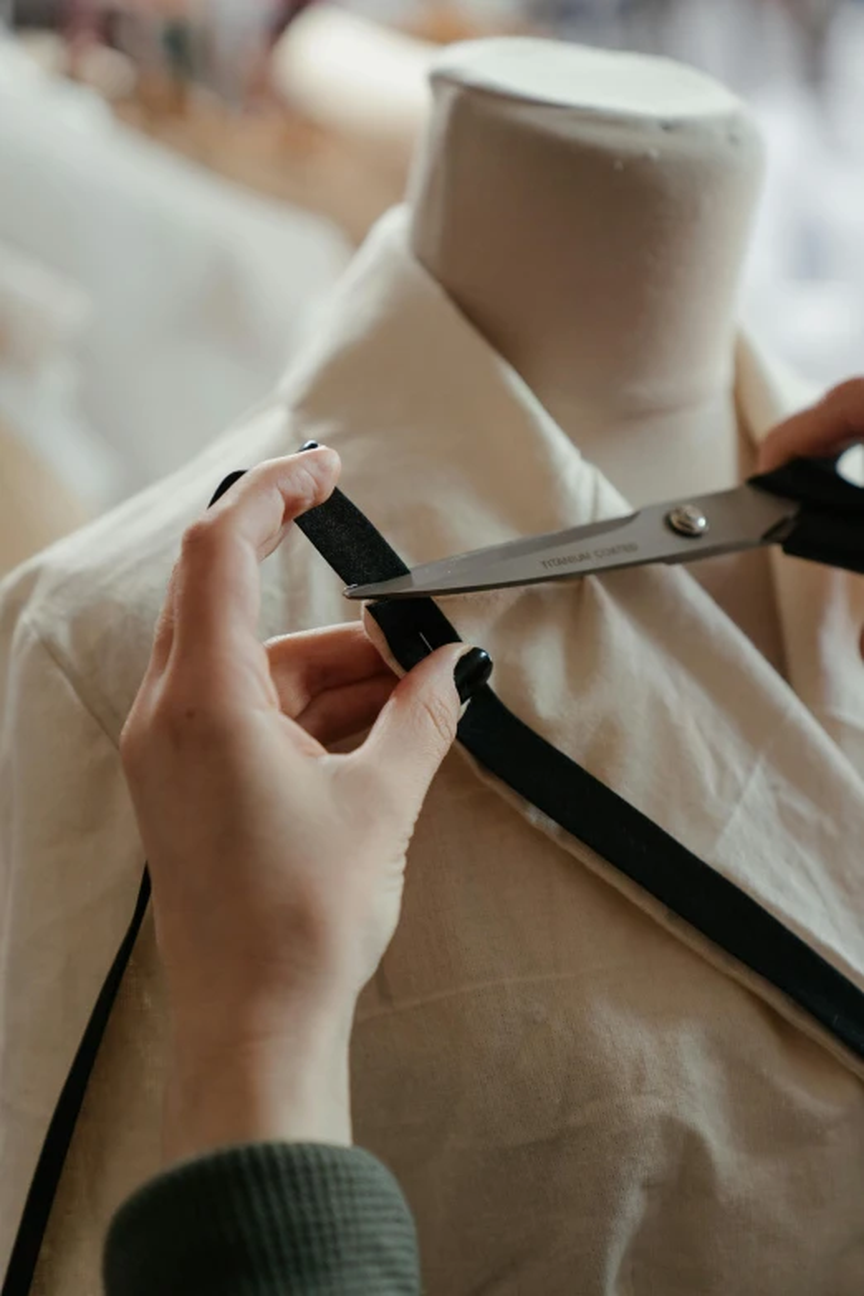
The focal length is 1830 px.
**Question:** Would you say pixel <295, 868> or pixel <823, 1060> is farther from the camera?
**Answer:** pixel <823, 1060>

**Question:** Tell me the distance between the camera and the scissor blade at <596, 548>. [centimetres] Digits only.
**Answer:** 50.1

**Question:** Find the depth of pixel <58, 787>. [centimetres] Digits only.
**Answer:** 48.4

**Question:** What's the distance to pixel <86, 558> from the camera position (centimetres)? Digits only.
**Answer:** 50.3

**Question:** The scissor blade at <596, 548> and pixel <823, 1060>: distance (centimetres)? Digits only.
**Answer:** 14.8

